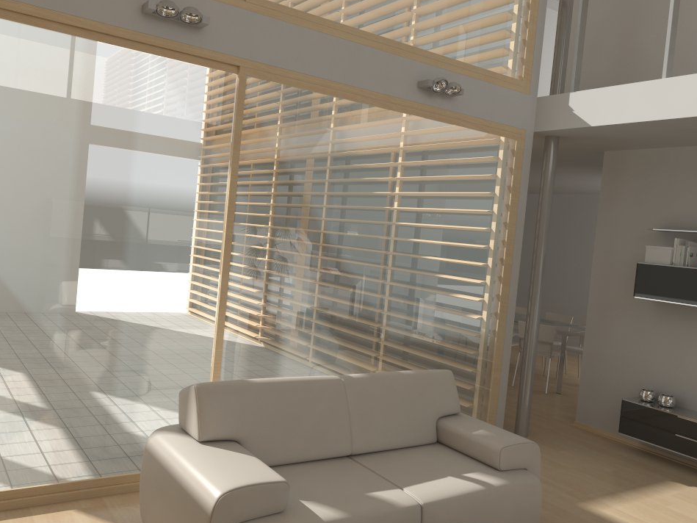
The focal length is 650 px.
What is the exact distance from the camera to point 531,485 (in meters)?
3.61

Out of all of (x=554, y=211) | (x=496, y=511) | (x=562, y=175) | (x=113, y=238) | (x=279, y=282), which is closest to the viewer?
(x=496, y=511)

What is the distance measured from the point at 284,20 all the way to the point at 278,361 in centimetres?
225

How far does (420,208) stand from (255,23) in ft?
5.96

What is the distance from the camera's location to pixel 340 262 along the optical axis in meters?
4.63

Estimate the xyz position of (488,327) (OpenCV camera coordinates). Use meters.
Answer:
(1.19, 0.56, 5.54)

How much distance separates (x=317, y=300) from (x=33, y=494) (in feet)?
6.76

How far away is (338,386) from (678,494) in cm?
285

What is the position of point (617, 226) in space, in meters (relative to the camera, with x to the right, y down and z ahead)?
(2.54, -0.33, 6.15)

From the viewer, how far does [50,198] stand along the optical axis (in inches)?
140

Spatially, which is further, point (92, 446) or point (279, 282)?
point (279, 282)

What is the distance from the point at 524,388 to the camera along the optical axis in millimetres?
5828

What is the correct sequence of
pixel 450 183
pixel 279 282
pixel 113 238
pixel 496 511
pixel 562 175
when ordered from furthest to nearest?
pixel 562 175 → pixel 450 183 → pixel 279 282 → pixel 113 238 → pixel 496 511

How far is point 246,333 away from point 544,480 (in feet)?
8.07

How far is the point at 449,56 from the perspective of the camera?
5036 millimetres

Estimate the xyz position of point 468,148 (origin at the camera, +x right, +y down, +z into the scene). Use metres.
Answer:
(0.96, -0.91, 5.23)

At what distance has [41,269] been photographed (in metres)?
3.56

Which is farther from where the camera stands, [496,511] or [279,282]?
[279,282]

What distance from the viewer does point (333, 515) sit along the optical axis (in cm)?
290

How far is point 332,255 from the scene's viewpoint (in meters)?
4.59

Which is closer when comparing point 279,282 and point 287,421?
point 287,421

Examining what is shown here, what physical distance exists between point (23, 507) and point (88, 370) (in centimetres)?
79

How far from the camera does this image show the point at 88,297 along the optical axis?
12.2ft
